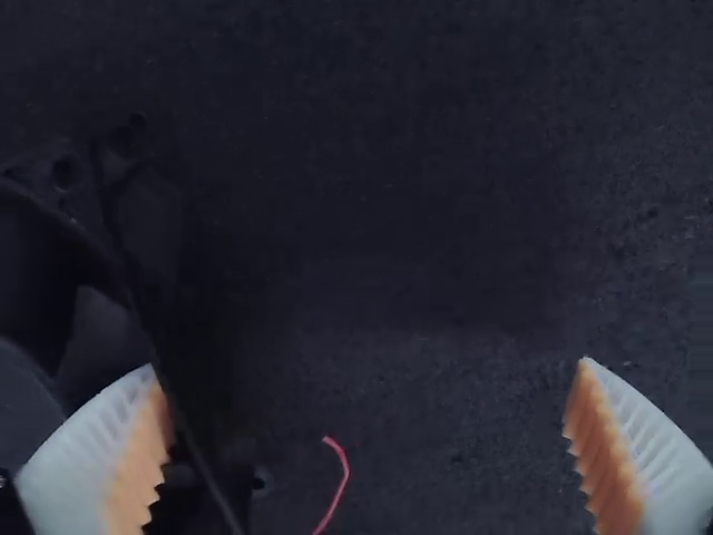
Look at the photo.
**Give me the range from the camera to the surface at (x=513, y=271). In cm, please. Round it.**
12cm.

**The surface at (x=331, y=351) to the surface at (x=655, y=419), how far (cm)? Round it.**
7cm.

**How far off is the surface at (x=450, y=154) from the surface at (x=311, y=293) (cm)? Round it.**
4cm.

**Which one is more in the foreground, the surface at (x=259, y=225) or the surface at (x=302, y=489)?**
The surface at (x=259, y=225).

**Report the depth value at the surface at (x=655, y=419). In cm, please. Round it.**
10cm.

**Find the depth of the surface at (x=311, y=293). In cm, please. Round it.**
12cm.

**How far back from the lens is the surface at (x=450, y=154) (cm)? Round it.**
11cm.

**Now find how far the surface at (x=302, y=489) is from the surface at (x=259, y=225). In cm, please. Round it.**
7cm.

